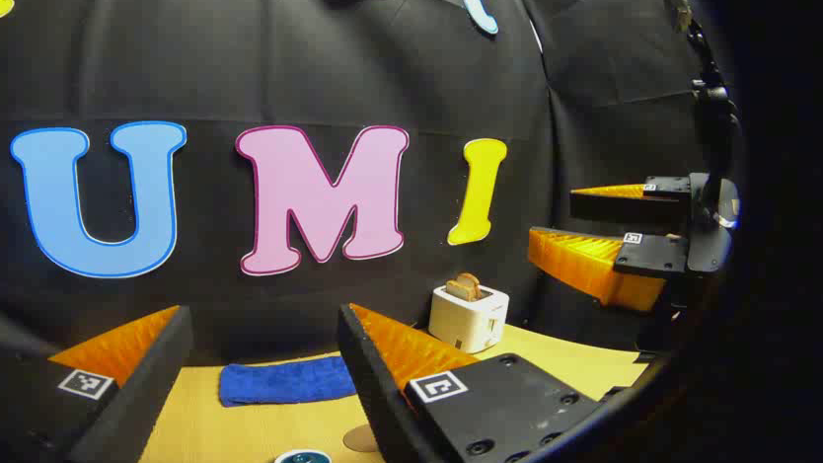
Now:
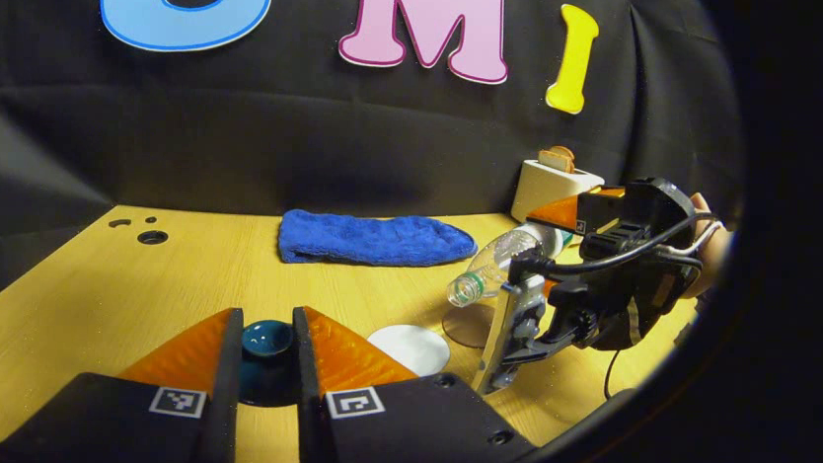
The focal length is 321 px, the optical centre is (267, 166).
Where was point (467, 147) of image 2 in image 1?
[369, 302]
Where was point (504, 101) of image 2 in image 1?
[405, 255]
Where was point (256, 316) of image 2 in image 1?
[205, 449]
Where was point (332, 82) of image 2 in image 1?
[241, 287]
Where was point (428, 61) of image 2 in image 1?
[323, 257]
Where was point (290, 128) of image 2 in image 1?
[211, 318]
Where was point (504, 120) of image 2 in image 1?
[407, 269]
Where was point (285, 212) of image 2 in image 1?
[224, 365]
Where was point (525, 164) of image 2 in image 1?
[434, 293]
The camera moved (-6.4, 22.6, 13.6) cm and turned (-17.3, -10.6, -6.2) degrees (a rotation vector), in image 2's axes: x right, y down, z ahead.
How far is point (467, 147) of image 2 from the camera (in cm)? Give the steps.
In image 1: (369, 302)
Lens distortion: too large to triangulate
Depth ≈ 54.3 cm
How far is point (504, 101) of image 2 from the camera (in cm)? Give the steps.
In image 1: (405, 255)
Lens distortion: too large to triangulate
Depth ≈ 49.2 cm
